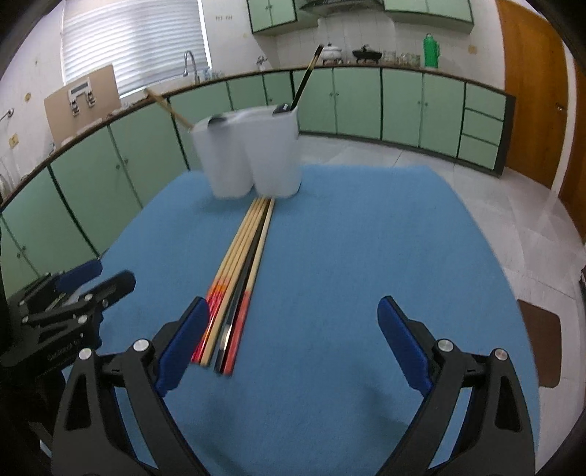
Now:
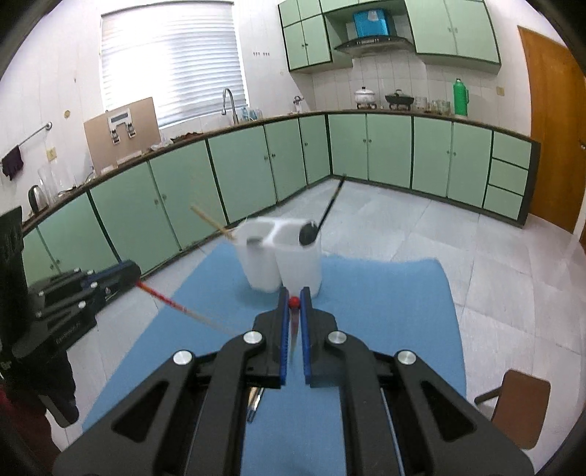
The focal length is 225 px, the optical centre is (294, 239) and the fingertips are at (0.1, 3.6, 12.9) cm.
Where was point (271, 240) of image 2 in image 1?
[238, 119]
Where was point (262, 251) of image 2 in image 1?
[228, 133]
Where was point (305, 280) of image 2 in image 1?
[282, 166]
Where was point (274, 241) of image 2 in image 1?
[242, 119]
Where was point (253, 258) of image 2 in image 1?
[217, 146]
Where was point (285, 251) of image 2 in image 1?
[256, 122]
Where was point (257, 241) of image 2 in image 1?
[221, 120]
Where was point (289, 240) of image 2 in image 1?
[260, 115]
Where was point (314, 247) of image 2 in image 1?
[292, 114]
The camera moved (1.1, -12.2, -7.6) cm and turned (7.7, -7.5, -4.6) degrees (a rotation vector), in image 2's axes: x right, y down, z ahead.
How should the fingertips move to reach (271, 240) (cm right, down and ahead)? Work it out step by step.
Match in image 1: (238, 119)
Lens distortion: too large to triangulate
Estimated depth ≈ 35.0 cm
Right of the camera = (x − centre x) × depth / focal length = (271 − 294) × 35.0 / 225 = -3.6 cm
Down from the camera = (y − centre y) × depth / focal length = (240 − 239) × 35.0 / 225 = 0.2 cm
Offset = (right, down, depth) − fingertips = (-3.6, 0.2, 35.0) − (0.1, 3.6, 12.9) = (-3.7, -3.4, 22.1) cm
If I closed now, would that point be between the fingertips? no
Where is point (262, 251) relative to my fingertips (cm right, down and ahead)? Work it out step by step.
Match in image 1: (228, 133)
Lens distortion: too large to triangulate
Estimated depth ≈ 35.8 cm
Right of the camera = (x − centre x) × depth / focal length = (262 − 294) × 35.8 / 225 = -5.1 cm
Down from the camera = (y − centre y) × depth / focal length = (251 − 239) × 35.8 / 225 = 1.9 cm
Offset = (right, down, depth) − fingertips = (-5.1, 1.9, 35.8) − (0.1, 3.6, 12.9) = (-5.2, -1.7, 22.9) cm
If I closed now, would that point be between the fingertips? no
